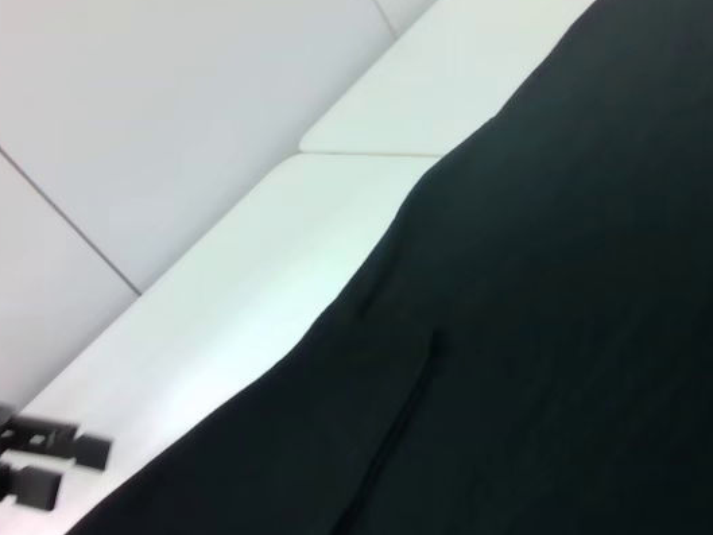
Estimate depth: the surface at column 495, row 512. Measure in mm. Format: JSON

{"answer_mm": 345}

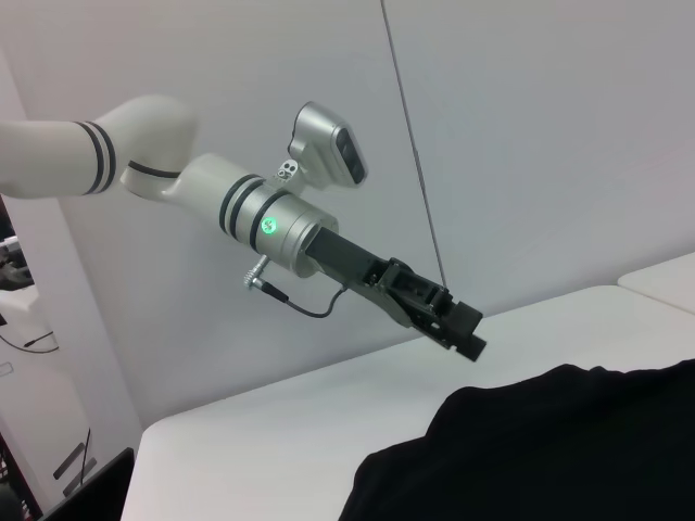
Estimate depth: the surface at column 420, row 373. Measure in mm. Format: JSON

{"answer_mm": 711}

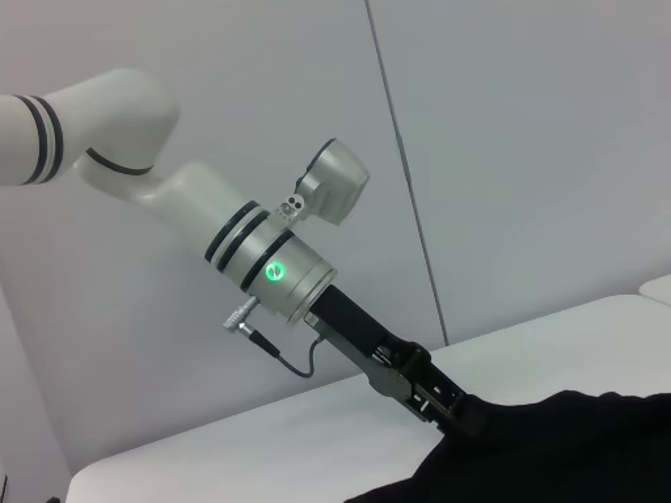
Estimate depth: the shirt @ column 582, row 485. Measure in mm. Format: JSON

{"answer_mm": 511}

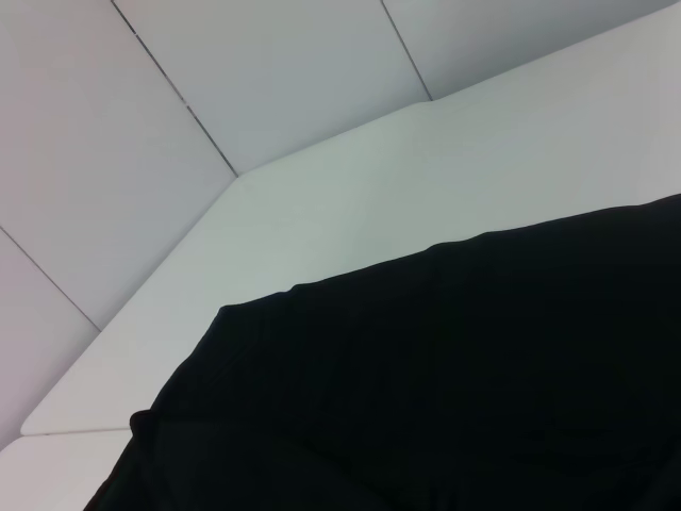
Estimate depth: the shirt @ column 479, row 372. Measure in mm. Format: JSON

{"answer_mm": 432}

